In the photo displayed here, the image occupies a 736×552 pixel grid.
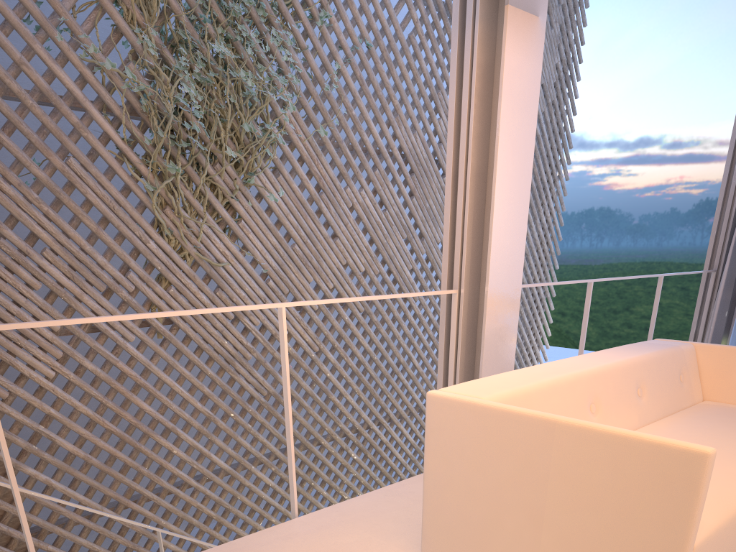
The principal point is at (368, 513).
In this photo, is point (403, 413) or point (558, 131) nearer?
point (403, 413)

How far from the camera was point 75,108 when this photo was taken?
218 centimetres

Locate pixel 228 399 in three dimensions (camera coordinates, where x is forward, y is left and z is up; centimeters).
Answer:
(447, 105, 87)

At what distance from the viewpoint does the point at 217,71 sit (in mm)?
2420

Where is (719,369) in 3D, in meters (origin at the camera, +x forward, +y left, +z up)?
(1.58, -0.94, 0.38)

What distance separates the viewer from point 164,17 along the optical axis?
7.43 feet

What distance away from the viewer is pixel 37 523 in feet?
7.72

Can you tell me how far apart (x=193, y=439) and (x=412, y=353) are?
67.3 inches

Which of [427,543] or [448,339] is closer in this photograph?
[427,543]

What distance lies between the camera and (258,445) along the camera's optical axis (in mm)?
4775

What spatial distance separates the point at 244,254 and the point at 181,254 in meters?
0.36

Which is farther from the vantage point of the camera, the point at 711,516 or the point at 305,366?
the point at 305,366

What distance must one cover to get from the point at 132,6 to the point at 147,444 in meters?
2.52

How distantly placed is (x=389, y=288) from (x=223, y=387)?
1339 mm

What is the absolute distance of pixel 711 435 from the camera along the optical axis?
4.18 ft

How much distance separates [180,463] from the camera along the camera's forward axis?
285 centimetres

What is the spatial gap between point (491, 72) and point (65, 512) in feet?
6.94

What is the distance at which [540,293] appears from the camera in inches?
198

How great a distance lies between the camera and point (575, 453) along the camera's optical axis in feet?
2.95

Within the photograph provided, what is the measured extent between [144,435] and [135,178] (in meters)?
1.03

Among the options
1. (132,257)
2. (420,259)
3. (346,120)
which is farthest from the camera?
(420,259)

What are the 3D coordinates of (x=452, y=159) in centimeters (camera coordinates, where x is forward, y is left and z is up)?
(148, -21, 89)

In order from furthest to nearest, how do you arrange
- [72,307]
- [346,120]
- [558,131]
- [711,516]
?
[558,131] > [346,120] > [72,307] > [711,516]
